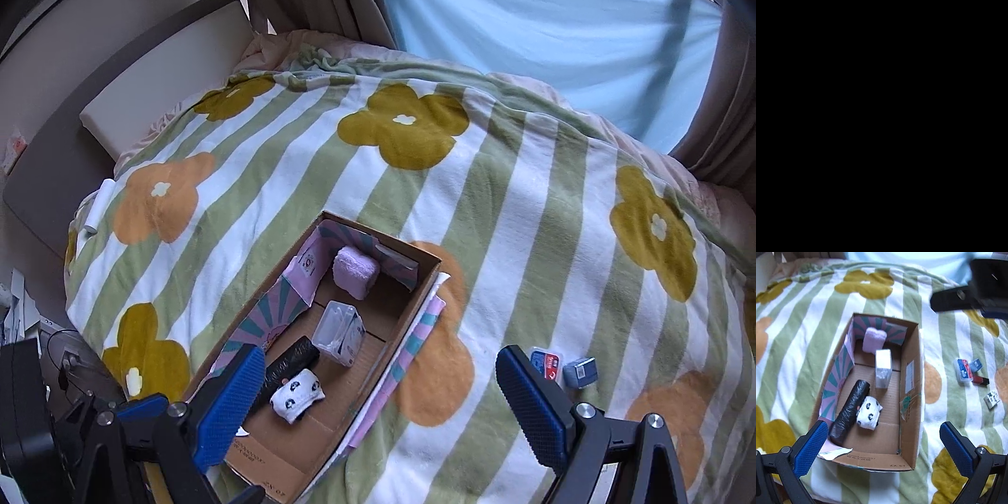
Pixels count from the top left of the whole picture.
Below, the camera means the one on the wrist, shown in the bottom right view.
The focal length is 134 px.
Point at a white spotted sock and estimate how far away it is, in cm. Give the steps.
Pixel: (868, 413)
Edges: (864, 428), (874, 397)
Apparent size = √((874 - 864)² + (428 - 397)²) = 33 px
True size ≈ 6.7 cm
Depth = focal length · true size / apparent size = 134 · 6.7 / 33 = 27.2 cm
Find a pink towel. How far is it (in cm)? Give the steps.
Pixel: (873, 343)
Edges: (863, 338), (883, 344)
Apparent size = √((883 - 863)² + (344 - 338)²) = 21 px
True size ≈ 5.0 cm
Depth = focal length · true size / apparent size = 134 · 5.0 / 21 = 31.9 cm
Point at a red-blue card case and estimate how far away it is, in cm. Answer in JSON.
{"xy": [963, 369], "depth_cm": 35.1}
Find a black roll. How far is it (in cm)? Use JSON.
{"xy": [850, 413], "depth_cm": 26.2}
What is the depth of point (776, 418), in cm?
24.5
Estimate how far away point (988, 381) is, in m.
0.363
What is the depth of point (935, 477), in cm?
24.4
